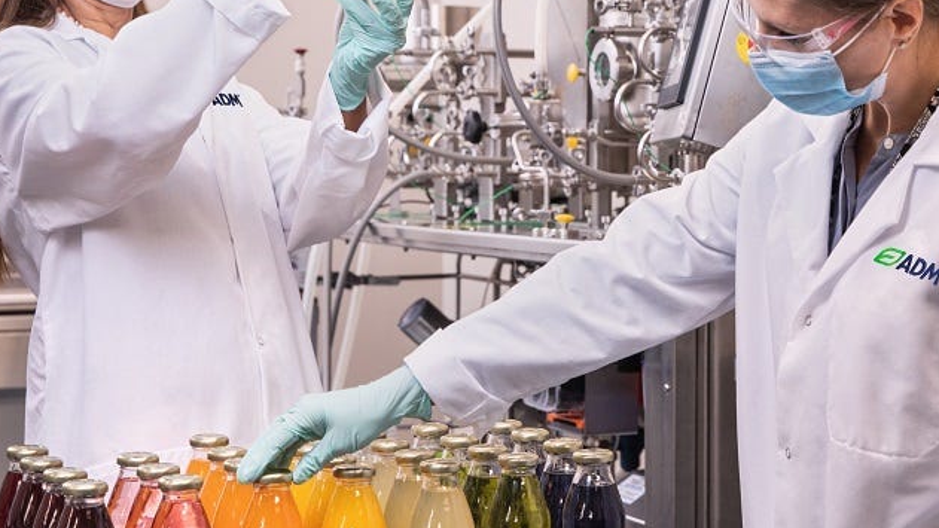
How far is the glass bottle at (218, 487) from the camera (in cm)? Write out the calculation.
Opposite edges: (243, 449), (211, 523)
Physical size ≈ 7.5 cm
Size in the image = sqrt((243 - 211)^2 + (523 - 449)^2) = 81 px
Focal length ≈ 1470 px
Distance = focal length * physical size / size in the image = 1470 * 7.5 / 81 = 136.1 cm
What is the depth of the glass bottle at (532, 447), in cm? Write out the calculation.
Opposite edges: (537, 426), (537, 472)
Physical size ≈ 4.5 cm
Size in the image = 472 - 426 = 46 px
Distance = focal length * physical size / size in the image = 1470 * 4.5 / 46 = 143.8 cm
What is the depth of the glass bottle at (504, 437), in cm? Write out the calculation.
Opposite edges: (483, 440), (520, 423)
Physical size ≈ 4.1 cm
Size in the image = sqrt((520 - 483)^2 + (440 - 423)^2) = 41 px
Distance = focal length * physical size / size in the image = 1470 * 4.1 / 41 = 147.0 cm
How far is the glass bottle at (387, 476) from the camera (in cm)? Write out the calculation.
Opposite edges: (407, 443), (382, 509)
Physical size ≈ 6.8 cm
Size in the image = sqrt((407 - 382)^2 + (509 - 443)^2) = 71 px
Distance = focal length * physical size / size in the image = 1470 * 6.8 / 71 = 140.8 cm
